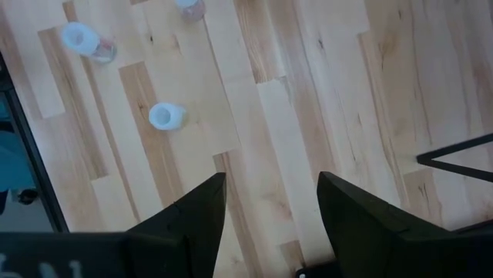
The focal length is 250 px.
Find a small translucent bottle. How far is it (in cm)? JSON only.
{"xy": [81, 38], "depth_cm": 28.4}
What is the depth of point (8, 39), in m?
0.334
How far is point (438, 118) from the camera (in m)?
0.367
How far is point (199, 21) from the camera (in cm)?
34.2
